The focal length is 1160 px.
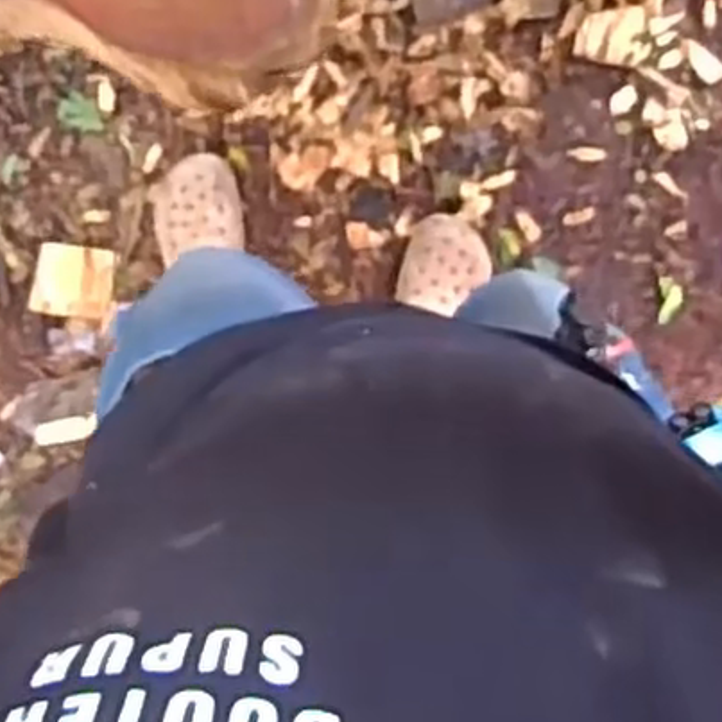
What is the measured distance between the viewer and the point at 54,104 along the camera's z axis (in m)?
1.489

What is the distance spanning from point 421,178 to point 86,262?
0.441 meters

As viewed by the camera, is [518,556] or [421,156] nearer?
[518,556]

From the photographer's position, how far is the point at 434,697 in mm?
274

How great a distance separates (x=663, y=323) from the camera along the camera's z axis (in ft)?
4.956

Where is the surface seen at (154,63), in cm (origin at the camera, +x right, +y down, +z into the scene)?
(-9.7, -14.0, 53.4)

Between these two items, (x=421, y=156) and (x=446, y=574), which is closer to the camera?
(x=446, y=574)

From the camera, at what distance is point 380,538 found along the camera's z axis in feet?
1.064

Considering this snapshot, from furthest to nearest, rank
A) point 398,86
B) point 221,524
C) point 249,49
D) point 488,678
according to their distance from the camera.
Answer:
point 398,86 > point 249,49 > point 221,524 > point 488,678

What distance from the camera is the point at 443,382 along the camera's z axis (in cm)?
39.7

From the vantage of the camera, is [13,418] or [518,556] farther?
[13,418]

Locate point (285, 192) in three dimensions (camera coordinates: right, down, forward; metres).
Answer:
(-0.096, -0.215, 1.475)

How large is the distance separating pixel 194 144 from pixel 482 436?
118.5 centimetres

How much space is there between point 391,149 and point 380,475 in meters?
1.144

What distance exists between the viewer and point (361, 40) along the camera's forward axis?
141.2 centimetres

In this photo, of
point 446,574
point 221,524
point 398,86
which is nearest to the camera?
point 446,574

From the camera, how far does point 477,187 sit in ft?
4.828

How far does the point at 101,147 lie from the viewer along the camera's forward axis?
1.487m

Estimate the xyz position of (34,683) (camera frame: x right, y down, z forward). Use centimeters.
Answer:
(-7.6, 7.5, 27.6)

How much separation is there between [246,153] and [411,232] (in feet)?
0.763

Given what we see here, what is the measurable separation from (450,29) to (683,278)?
1.403 feet

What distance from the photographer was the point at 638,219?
1.478 metres

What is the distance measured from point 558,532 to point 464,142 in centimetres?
118.0
